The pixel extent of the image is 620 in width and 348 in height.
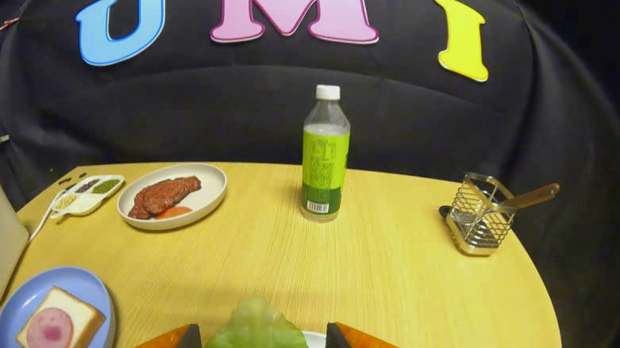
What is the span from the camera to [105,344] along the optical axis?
128 millimetres

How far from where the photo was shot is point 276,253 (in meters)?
0.314

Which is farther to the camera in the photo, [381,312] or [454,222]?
[454,222]

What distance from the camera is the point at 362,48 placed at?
0.519 metres

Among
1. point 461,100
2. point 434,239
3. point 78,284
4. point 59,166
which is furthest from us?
point 59,166

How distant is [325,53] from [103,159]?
28.45 inches

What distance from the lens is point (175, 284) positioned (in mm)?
248

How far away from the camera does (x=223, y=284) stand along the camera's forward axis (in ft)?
0.840

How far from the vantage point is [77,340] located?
121mm

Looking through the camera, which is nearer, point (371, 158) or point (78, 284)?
point (78, 284)

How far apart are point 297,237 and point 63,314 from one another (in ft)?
1.064

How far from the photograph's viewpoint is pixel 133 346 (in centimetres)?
15.9

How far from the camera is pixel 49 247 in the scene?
269 mm

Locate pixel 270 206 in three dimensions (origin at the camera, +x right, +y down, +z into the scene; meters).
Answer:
(-0.064, 0.060, 0.417)

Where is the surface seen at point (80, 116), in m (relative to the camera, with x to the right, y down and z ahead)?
(-0.675, -0.262, 0.558)

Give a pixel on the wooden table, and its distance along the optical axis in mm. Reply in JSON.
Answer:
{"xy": [387, 265], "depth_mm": 302}

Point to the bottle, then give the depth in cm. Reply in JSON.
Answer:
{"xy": [325, 154], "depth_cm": 32.7}

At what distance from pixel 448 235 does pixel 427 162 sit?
0.335 meters

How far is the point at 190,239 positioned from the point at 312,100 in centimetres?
42.4
